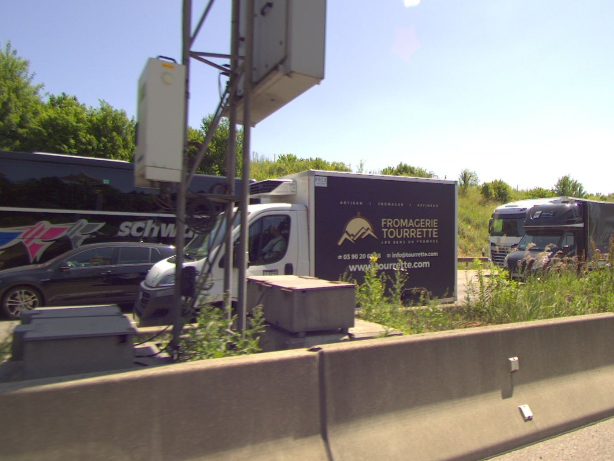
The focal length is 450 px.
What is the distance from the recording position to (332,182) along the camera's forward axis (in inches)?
274

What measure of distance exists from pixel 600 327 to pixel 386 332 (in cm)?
236

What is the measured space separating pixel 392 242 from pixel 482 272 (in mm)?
2063

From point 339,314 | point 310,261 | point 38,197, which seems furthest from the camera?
point 38,197

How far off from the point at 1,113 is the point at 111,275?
20025mm

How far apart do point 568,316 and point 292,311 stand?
8.56ft

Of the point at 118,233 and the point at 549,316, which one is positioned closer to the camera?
the point at 549,316

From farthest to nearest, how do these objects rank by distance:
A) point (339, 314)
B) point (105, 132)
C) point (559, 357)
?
point (105, 132)
point (559, 357)
point (339, 314)

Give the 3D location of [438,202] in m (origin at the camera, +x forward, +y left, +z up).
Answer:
(7.94, -2.38, 0.48)

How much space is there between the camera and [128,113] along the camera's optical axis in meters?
3.35

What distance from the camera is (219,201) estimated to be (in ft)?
11.5

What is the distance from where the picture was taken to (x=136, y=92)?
297 cm

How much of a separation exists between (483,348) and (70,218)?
11.8 meters

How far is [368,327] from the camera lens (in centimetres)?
345

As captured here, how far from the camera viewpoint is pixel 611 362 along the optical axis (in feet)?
13.6

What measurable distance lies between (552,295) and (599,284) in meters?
0.49

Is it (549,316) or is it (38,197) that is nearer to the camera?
(549,316)

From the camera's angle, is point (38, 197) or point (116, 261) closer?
point (116, 261)

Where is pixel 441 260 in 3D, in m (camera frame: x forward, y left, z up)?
(8.17, -2.52, -0.54)

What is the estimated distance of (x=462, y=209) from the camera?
834 centimetres

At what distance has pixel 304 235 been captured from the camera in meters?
6.76

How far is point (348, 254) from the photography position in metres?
7.11

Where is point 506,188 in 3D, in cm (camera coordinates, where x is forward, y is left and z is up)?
(4752, -2178, 443)
